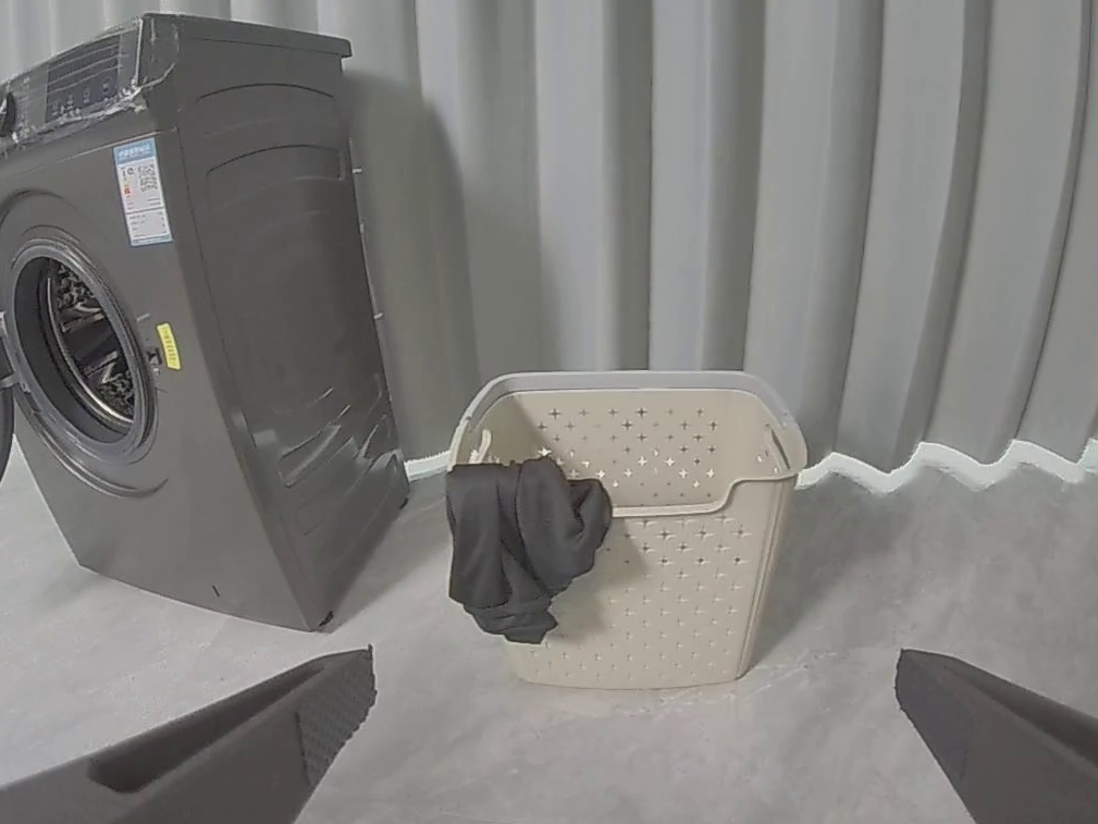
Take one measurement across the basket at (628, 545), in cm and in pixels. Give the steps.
Real size ≈ 42.8 cm
Edges: (628, 372), (628, 688)
Size in pixels = 688 − 372 = 316 px
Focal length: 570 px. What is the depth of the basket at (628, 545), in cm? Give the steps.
Depth = focal length × real size ÷ size in pixels = 570 × 42.8 ÷ 316 = 77.2 cm
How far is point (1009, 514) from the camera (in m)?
1.002
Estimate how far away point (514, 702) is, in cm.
68.4
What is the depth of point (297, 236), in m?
0.713
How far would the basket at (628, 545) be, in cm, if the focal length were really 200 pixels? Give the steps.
Depth = focal length × real size ÷ size in pixels = 200 × 42.8 ÷ 316 = 27.1 cm
